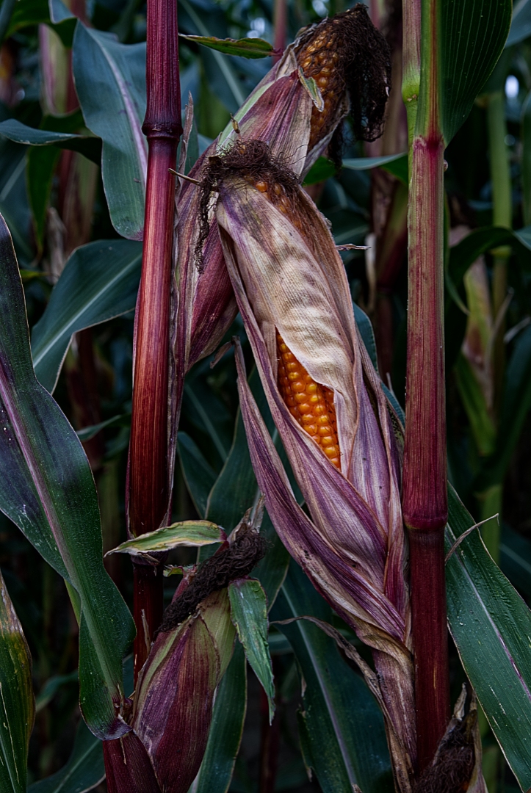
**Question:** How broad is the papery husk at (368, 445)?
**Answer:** 0.062 m

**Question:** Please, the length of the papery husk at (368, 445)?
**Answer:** 0.277 m

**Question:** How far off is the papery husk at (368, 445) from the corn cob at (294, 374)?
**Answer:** 0.046 m

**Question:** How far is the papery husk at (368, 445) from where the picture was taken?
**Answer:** 0.354 m

